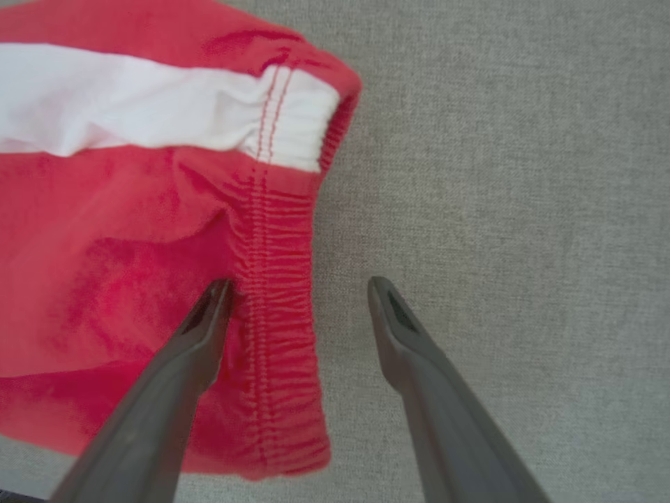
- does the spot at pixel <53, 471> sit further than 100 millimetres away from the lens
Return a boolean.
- True
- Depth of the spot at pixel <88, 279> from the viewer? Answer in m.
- 0.106 metres
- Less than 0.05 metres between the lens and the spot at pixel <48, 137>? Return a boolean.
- False
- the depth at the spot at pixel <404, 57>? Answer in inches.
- 4.9 inches
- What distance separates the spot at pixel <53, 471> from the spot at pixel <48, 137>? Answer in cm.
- 15.4 centimetres
